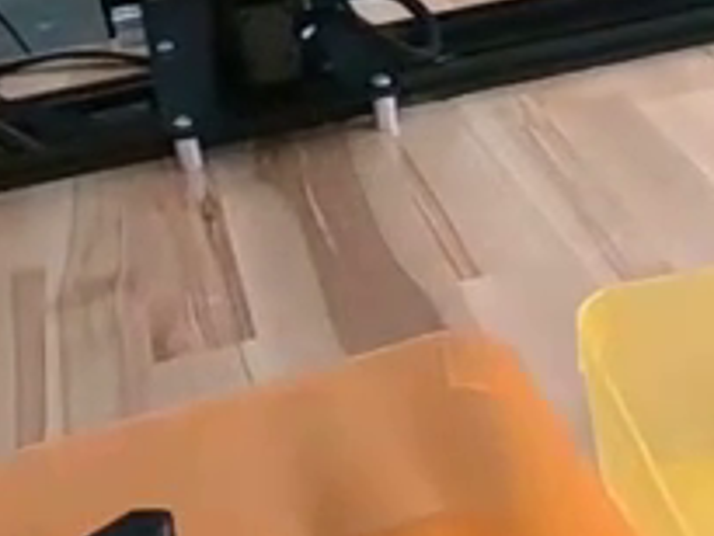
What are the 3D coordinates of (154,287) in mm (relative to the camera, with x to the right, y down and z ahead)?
(-89, 9, 506)

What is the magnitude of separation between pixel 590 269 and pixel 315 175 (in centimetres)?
15.7

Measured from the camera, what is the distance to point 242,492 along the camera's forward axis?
1.122 feet

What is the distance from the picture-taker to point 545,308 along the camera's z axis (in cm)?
45.6

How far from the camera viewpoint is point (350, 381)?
0.334 meters

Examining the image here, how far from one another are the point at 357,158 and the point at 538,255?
0.421ft

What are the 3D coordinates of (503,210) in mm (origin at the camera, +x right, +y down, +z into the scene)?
(67, -25, 520)

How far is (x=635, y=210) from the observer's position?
20.07 inches

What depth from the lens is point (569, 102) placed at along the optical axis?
0.599 m

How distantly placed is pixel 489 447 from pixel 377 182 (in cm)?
22.7

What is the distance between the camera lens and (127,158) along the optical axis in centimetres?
60.0

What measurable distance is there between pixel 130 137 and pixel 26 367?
0.557 ft

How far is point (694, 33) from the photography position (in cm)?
64.0

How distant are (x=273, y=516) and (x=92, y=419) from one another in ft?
0.377

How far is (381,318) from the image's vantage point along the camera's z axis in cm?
46.5

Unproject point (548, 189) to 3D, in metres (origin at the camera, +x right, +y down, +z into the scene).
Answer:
(0.090, -0.036, 0.533)

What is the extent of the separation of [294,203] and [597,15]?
0.227 meters

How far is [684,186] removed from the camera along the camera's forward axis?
521 millimetres
